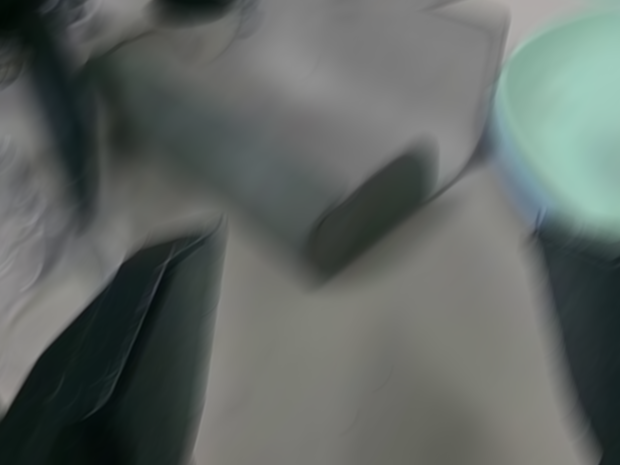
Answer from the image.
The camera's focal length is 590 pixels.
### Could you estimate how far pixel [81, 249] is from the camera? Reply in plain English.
Pixel [81, 249] sits 19.9 centimeters from the camera.

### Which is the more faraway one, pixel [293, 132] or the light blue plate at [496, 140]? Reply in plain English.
Of pixel [293, 132] and the light blue plate at [496, 140], the one sitting further away is pixel [293, 132].

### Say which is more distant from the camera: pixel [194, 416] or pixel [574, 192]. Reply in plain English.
Of pixel [194, 416] and pixel [574, 192], the more distant from the viewpoint is pixel [574, 192].

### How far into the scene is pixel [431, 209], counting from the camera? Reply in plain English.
Pixel [431, 209] is at a depth of 19.5 centimeters.

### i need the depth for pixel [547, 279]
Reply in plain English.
From where the picture was taken, pixel [547, 279] is about 10.0 centimeters away.

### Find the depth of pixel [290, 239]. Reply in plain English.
In this image, the depth of pixel [290, 239] is roughly 16.5 centimeters.

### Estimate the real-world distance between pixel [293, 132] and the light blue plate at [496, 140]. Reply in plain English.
The segment joining pixel [293, 132] and the light blue plate at [496, 140] has a length of 9.0 centimeters.

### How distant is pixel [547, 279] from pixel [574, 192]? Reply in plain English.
Measured point to point, pixel [574, 192] and pixel [547, 279] are 9.7 centimeters apart.

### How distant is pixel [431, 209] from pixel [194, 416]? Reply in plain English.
The straight-line distance between pixel [194, 416] and pixel [431, 209] is 12.6 centimeters.

